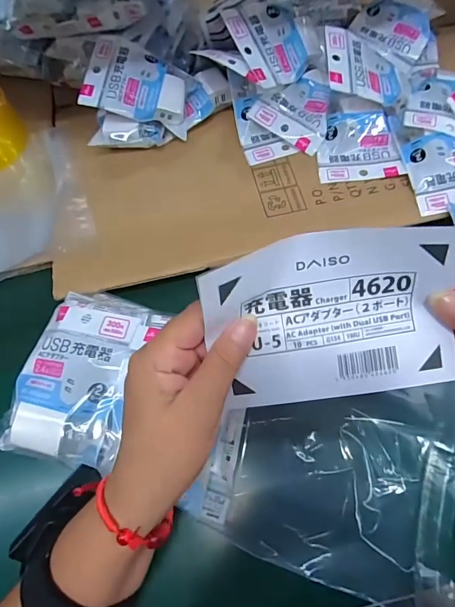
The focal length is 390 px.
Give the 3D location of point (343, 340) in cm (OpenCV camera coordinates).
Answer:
(7.0, 2.2, 23.7)

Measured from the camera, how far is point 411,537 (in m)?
0.318

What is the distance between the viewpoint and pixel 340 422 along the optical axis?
357 millimetres

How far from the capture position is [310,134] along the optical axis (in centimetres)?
46.9

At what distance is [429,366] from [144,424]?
0.558 feet

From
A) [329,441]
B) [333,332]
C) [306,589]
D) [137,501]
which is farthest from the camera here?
[329,441]

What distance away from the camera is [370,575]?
11.68 inches

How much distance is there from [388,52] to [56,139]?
0.441 meters

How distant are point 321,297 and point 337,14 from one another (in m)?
0.488

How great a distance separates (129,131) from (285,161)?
0.631ft

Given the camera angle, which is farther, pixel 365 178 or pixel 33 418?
pixel 365 178

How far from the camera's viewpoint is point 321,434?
359 mm

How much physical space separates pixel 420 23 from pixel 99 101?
0.420 meters

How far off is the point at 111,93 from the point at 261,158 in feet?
0.625

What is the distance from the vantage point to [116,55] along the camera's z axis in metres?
0.465

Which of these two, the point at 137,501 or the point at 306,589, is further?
the point at 306,589

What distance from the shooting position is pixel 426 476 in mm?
336

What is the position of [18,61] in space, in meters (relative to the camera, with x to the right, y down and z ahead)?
(-0.278, -0.322, 0.524)

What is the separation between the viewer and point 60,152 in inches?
19.65

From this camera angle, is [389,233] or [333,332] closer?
[389,233]

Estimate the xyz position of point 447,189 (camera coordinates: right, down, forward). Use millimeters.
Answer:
(238, -123, 428)

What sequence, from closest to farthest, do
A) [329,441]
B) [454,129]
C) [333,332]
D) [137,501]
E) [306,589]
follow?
[137,501] → [333,332] → [306,589] → [329,441] → [454,129]

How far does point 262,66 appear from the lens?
0.450m
